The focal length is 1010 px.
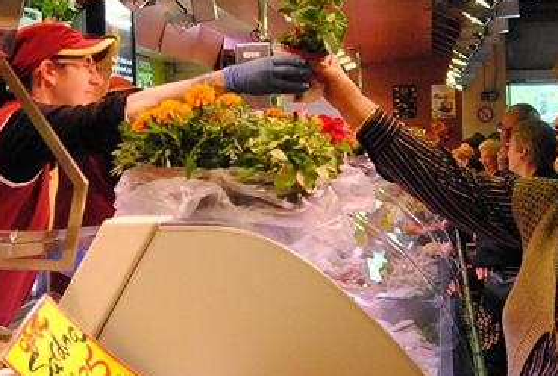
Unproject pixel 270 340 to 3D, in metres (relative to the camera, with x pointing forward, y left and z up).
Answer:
(2.06, 0.02, -0.31)

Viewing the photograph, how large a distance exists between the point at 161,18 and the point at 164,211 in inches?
387

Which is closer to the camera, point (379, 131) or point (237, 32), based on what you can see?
point (379, 131)

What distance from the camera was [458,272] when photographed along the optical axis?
4.82 meters

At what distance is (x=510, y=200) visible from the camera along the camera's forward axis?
276cm

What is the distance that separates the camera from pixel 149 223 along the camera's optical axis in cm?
214

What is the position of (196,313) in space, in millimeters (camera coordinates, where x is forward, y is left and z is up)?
(2119, 172, -262)

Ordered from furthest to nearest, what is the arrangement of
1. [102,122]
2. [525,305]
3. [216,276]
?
[102,122] > [525,305] > [216,276]

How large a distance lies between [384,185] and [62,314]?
2.01 meters

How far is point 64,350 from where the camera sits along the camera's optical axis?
2.04 metres

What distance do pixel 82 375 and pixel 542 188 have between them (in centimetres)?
133

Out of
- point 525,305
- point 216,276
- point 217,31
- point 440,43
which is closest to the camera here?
point 216,276

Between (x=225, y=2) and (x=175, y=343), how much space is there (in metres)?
10.1

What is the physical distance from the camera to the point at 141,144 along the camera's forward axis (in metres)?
2.52

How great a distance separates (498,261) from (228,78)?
3.63 m

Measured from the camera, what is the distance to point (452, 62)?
60.5 ft

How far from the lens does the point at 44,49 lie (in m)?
3.64

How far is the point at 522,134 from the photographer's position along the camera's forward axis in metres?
6.34

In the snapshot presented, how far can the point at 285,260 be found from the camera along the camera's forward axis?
79.1 inches

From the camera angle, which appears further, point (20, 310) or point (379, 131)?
point (20, 310)

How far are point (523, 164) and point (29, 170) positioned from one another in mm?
3841

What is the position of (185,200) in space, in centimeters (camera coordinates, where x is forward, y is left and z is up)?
(230, 21, -3)
